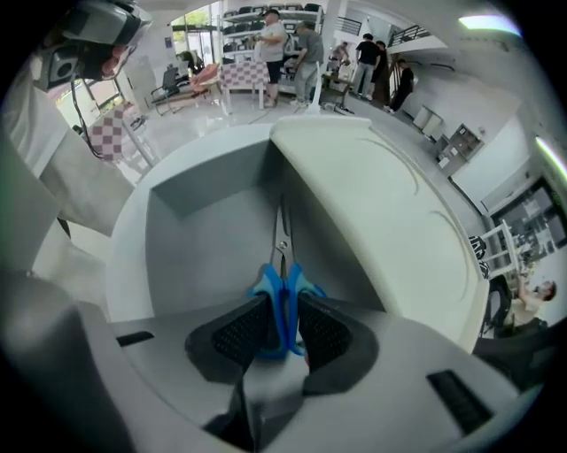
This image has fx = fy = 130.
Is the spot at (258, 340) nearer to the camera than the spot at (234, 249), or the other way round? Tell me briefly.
The spot at (258, 340), I think.
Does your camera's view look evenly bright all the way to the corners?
No, the corners of the image are dark while the middle is well lit.
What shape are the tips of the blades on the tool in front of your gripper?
Narrow and pointed
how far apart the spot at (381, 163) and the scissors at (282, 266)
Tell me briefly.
Straight line: 13.1 cm.
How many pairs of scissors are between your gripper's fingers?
There is one pair of scissors between my gripper's fingers.
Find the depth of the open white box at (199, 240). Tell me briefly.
Approximately 12.5 cm.
